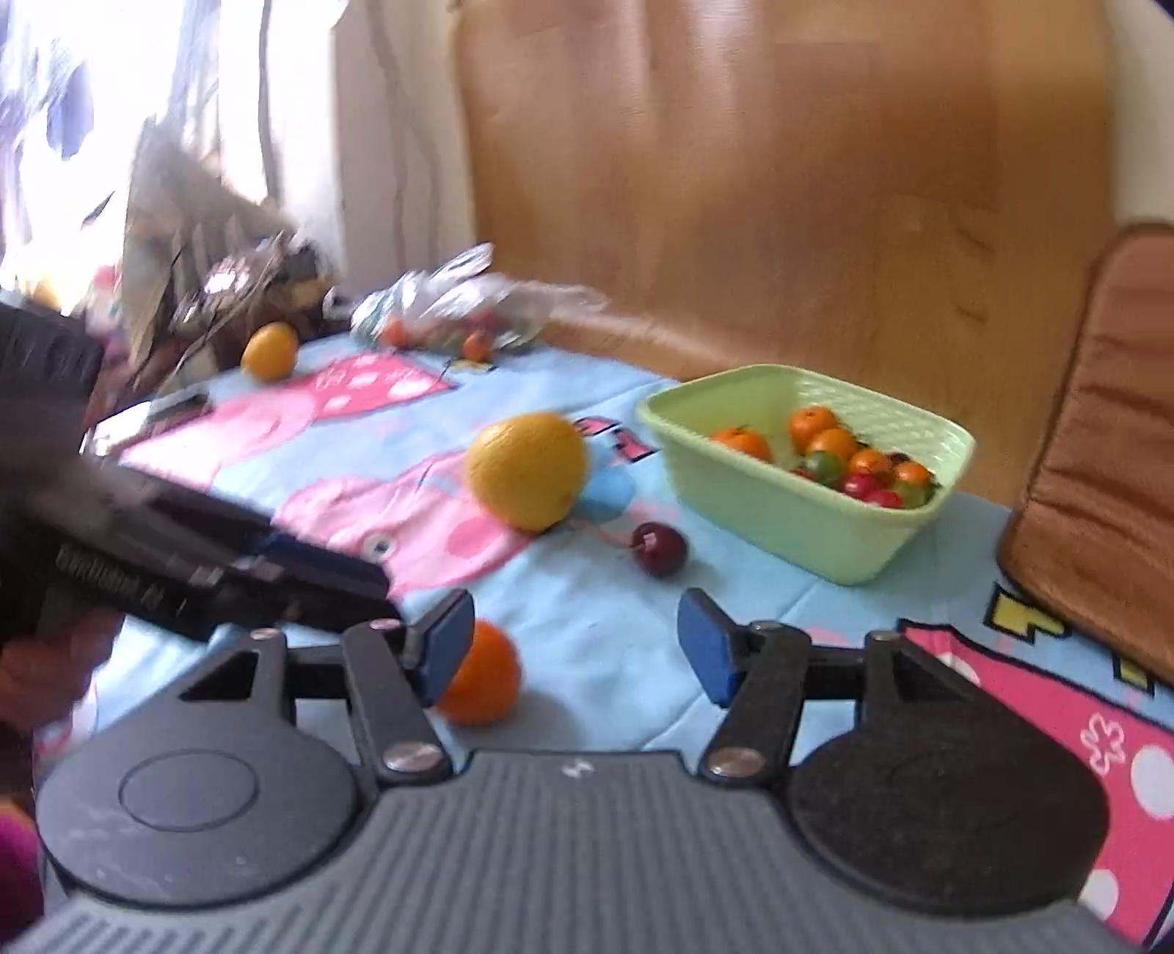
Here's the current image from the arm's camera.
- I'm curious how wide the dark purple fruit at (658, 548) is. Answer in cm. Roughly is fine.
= 2
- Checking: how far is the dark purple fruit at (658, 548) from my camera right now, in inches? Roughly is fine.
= 10
